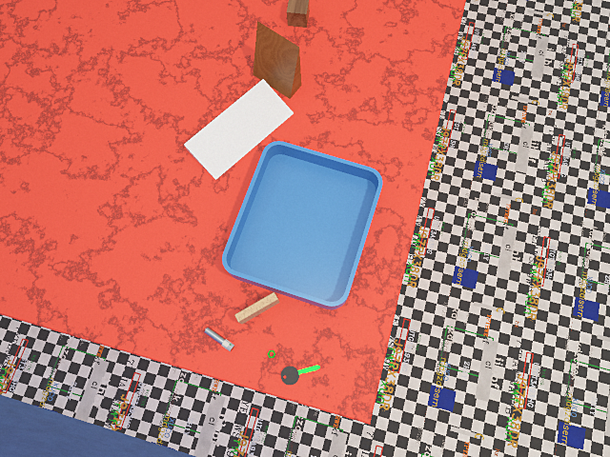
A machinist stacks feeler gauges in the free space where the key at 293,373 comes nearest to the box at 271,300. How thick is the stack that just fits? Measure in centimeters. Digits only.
7.8
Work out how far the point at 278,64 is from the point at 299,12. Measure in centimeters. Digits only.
11.0
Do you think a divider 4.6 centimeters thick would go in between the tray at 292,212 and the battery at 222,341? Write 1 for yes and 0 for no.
1
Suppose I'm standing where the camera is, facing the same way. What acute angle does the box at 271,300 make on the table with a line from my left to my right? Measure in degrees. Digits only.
30
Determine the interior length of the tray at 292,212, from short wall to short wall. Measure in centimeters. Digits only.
19.2
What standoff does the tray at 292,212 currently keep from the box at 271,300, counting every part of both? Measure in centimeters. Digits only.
0.4
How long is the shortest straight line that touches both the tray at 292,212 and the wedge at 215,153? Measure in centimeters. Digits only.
2.8
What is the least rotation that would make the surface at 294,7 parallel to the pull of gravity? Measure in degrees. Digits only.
90
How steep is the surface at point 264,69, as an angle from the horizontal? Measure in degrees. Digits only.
72
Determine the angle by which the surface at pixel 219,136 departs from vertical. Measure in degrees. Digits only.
74
